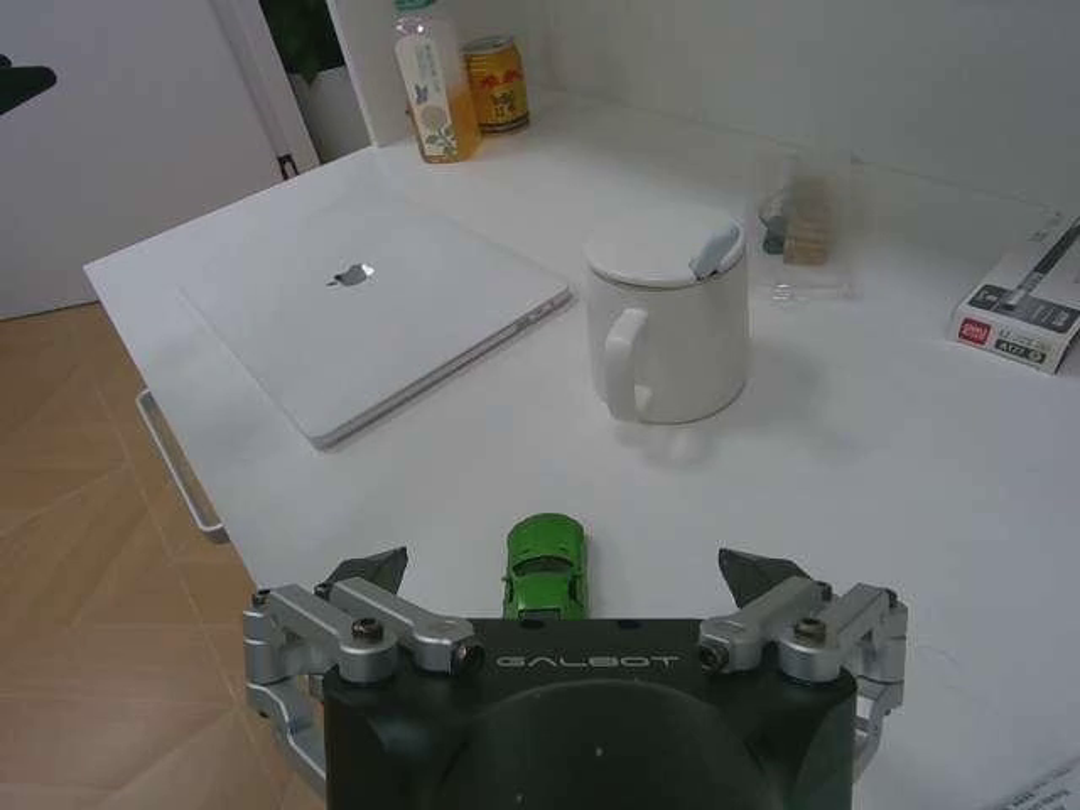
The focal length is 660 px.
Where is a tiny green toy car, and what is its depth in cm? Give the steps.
Location: (544, 569)
Endpoints: (507, 567), (586, 567)
Span in pixels = 586 − 507 = 79 px
Physical span ≈ 3.6 cm
Depth = focal length × physical span / span in pixels = 660 × 3.6 / 79 = 30.1 cm
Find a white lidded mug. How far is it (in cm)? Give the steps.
Location: (667, 329)
Endpoints: (662, 213), (671, 423)
Span in pixels = √((671 − 662)² + (423 − 213)²) = 210 px
Physical span ≈ 11.6 cm
Depth = focal length × physical span / span in pixels = 660 × 11.6 / 210 = 36.5 cm
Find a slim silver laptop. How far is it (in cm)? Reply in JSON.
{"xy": [375, 311], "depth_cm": 49.5}
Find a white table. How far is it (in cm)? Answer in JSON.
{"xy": [878, 490], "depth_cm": 32.7}
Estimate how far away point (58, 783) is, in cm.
109.1
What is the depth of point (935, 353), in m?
0.39
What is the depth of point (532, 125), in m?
0.76
